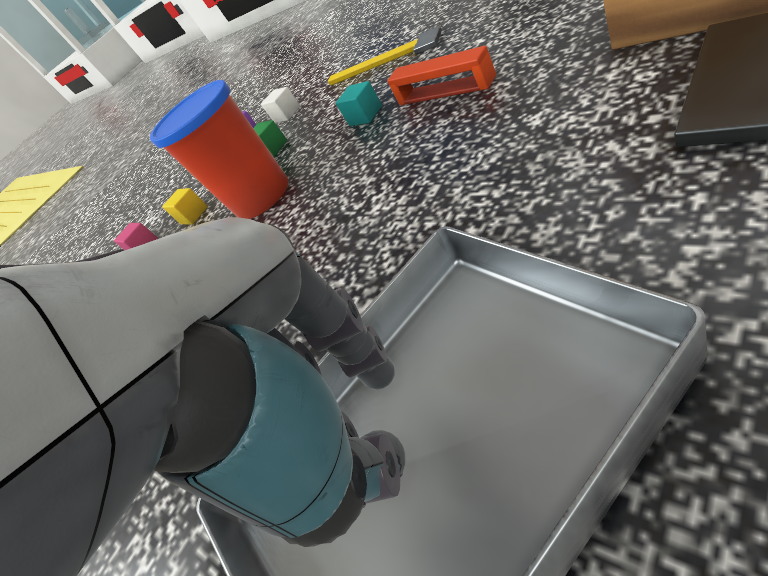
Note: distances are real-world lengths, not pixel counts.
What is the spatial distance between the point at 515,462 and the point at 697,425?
0.256 ft

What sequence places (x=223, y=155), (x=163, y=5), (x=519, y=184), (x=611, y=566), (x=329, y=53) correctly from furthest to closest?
(x=163, y=5) > (x=329, y=53) > (x=223, y=155) > (x=519, y=184) > (x=611, y=566)

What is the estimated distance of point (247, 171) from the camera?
0.49 meters

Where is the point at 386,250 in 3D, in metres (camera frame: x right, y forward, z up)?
(0.002, 0.379, 0.030)

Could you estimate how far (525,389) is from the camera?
246mm

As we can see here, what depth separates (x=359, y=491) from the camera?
13.4cm

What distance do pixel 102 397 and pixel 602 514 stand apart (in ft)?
0.63

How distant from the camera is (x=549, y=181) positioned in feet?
1.11

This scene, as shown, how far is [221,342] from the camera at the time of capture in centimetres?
9.7

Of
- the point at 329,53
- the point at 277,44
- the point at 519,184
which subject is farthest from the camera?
the point at 277,44

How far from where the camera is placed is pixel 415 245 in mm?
366

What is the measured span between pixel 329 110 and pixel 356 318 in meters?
0.48

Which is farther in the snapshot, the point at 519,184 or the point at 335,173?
the point at 335,173

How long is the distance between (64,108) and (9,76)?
633 millimetres

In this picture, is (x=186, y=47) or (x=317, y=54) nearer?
(x=317, y=54)

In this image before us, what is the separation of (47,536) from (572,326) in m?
0.24

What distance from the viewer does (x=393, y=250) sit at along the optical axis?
37.5cm

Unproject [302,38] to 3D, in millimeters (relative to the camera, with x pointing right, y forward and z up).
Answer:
(-157, 922, 480)

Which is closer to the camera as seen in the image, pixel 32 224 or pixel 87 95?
pixel 32 224

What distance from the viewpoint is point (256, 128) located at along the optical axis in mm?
614

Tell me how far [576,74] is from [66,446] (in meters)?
0.45

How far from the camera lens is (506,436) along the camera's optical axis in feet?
0.77

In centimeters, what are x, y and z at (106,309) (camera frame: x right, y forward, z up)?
(-4.6, 8.0, -0.4)
